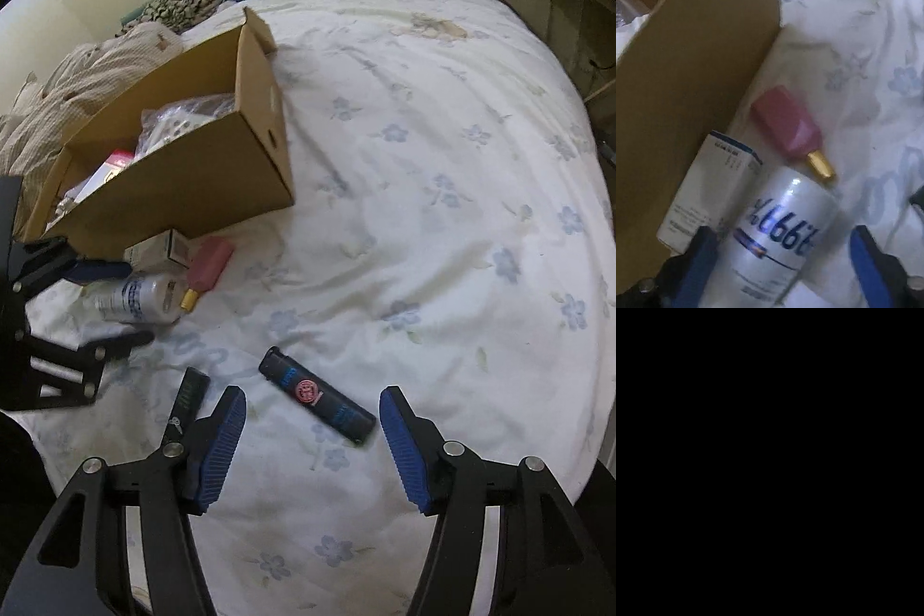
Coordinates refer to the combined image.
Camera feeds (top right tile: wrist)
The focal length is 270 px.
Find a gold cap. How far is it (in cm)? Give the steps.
Pixel: (821, 167)
Edges: (811, 152), (831, 179)
Apparent span = sqrt((831 - 811)^2 + (179 - 152)^2) = 34 px
Actual span: about 1.7 cm
Distance = focal length * actual span / apparent span = 270 * 1.7 / 34 = 13.5 cm
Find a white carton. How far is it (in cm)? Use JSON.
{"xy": [712, 189], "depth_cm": 11.8}
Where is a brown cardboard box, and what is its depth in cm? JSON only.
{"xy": [677, 80], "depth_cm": 10.5}
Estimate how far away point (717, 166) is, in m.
0.12
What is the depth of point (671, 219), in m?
0.12
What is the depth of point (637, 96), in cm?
8.6
